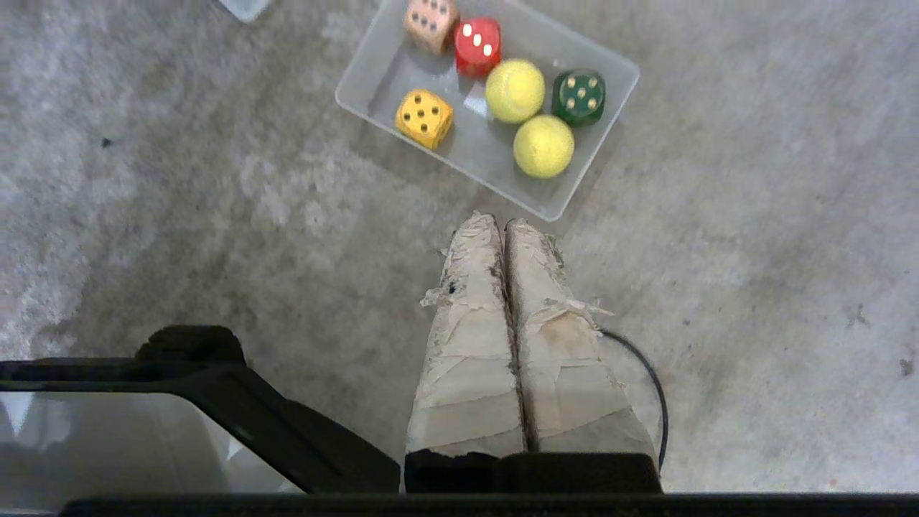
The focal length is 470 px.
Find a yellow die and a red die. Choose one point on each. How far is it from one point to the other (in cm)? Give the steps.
Yellow die: at (422, 113), depth ≈ 49.1 cm
Red die: at (477, 36), depth ≈ 47.8 cm
Offset in the image plane ≈ 9.5 cm
Depth offset = 49.1 − 47.8 = 1.3 cm
Straight-line distance = √(offset in the image plane² + depth offset²) = √(9.5² + 1.3²) = 9.6 cm
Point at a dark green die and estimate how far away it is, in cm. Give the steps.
Pixel: (579, 88)
Edges: (578, 70), (578, 126)
Span in the image = 126 − 70 = 56 px
Real span ≈ 5.6 cm
Depth = focal length × real span / span in the image = 470 × 5.6 / 56 = 47.0 cm
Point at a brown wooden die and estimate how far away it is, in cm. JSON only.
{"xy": [428, 26], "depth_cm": 48.2}
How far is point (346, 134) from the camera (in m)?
0.545
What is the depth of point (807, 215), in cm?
52.8
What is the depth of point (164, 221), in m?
0.561
